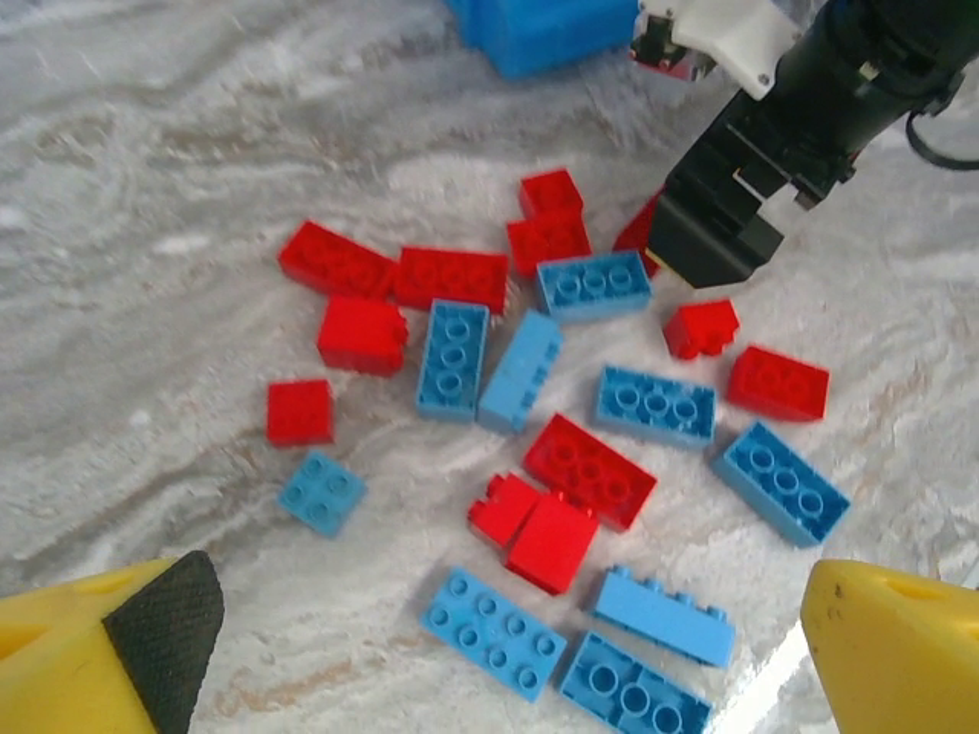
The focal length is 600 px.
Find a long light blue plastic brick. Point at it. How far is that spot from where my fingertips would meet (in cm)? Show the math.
Where the fingertips would meet: pixel (505, 593), depth ≈ 9.3 cm
Long light blue plastic brick: pixel (447, 393), depth ≈ 32.0 cm
Ahead = object depth - fingertip depth = 32.0 - 9.3 = 22.7 cm
Right of the fingertips ≈ -2.8 cm
Down from the fingertips ≈ -2.1 cm
Straight-line distance = √(ahead² + right² + down²) = √(22.7² + (-2.8)² + (-2.1)²) = 23.0 cm
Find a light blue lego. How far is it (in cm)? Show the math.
Position in the image: (467, 615)
Edges: (437, 595), (552, 674)
Size in the image = √((552 - 437)² + (674 - 595)²) = 140 px
Physical size ≈ 6.3 cm
Depth = focal length × physical size / size in the image = 600 × 6.3 / 140 = 27.0 cm
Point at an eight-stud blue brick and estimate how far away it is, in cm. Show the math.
Position in the image: (644, 405)
Edges: (597, 396), (714, 421)
Size in the image = √((714 - 597)² + (421 - 396)²) = 120 px
Physical size ≈ 6.4 cm
Depth = focal length × physical size / size in the image = 600 × 6.4 / 120 = 32.0 cm
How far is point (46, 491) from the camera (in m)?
0.309
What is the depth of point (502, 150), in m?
0.419
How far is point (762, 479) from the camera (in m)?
0.321
